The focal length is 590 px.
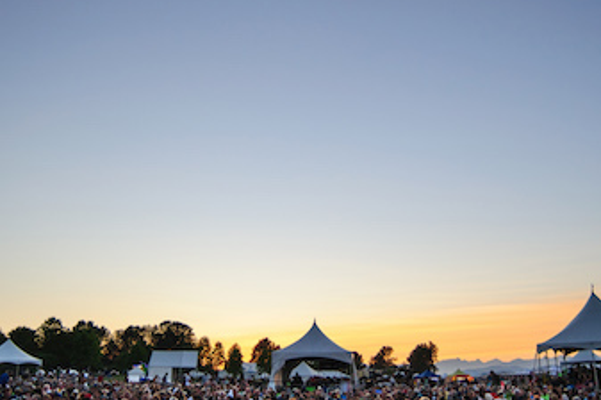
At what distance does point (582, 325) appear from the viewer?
24.2m

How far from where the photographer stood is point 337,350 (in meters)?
31.6

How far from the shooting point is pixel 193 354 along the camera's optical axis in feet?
186

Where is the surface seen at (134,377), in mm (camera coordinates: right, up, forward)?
(-13814, -14903, 50876)

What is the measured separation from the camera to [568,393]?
24.8m

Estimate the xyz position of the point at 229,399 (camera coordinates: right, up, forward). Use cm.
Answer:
(-265, -755, 2285)

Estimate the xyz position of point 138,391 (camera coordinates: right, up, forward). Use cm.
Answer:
(-638, -761, 2406)

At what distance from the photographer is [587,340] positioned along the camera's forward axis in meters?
23.1

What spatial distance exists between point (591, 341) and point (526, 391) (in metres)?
3.22

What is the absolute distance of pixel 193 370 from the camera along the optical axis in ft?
192

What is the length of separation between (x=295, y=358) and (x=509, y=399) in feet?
42.7

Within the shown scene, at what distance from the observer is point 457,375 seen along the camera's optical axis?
129 feet

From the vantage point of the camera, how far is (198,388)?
2954cm

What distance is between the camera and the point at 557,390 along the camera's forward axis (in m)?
24.5
